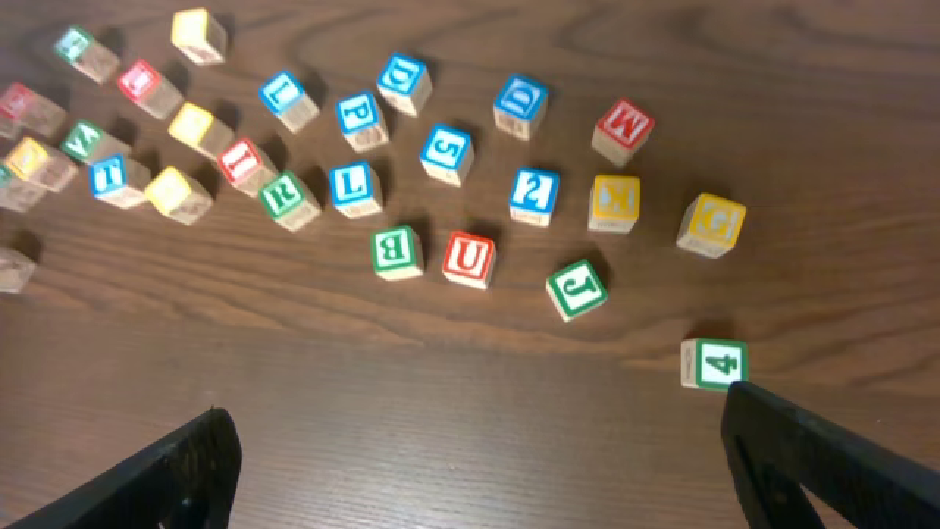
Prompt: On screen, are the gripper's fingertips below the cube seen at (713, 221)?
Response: yes

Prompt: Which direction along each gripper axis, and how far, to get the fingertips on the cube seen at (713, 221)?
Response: right 16.1 centimetres, down 3.4 centimetres, forward 22.5 centimetres

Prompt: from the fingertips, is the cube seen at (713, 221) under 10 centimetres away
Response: no

